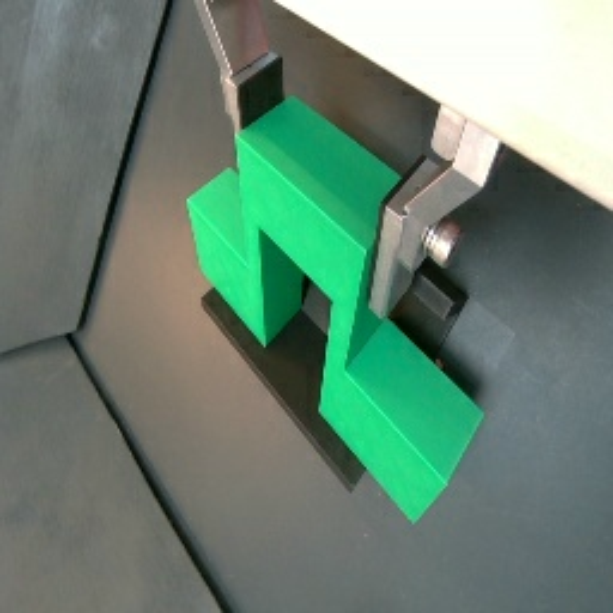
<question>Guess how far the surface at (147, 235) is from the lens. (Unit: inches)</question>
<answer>Its depth is about 12.1 in.</answer>
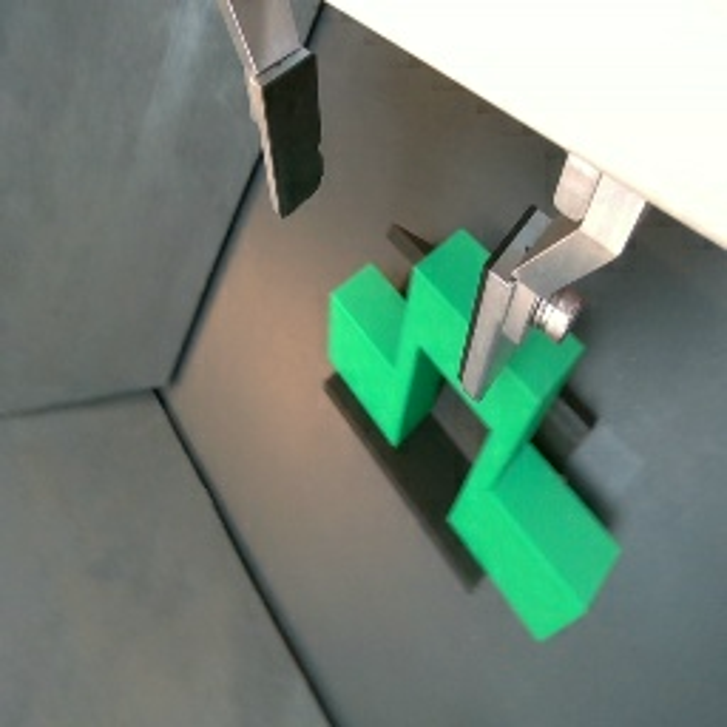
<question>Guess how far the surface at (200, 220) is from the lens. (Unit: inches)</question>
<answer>Its depth is about 13.8 in.</answer>
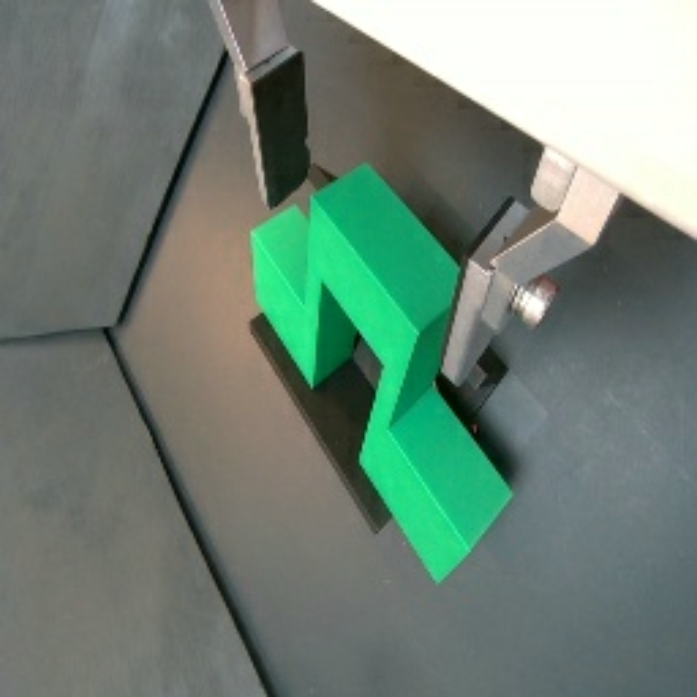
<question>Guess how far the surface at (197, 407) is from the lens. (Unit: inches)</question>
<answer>Its depth is about 13.5 in.</answer>
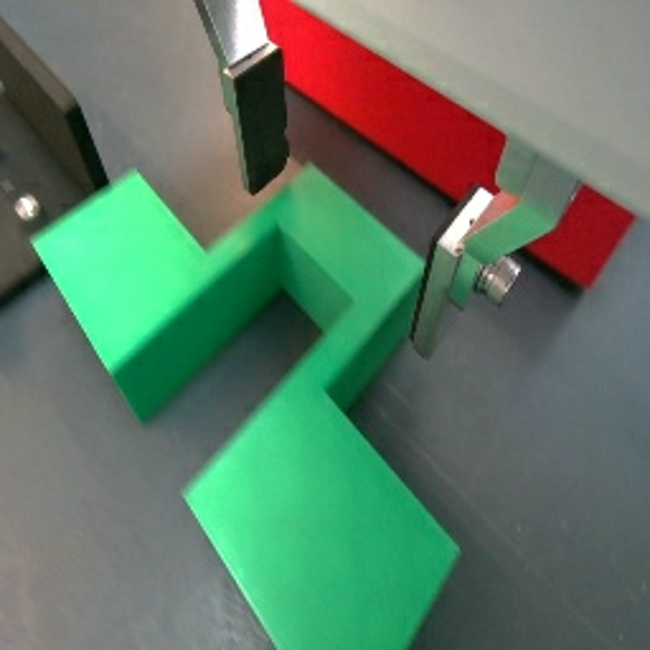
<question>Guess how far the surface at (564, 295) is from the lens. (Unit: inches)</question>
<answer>Its depth is about 7.0 in.</answer>
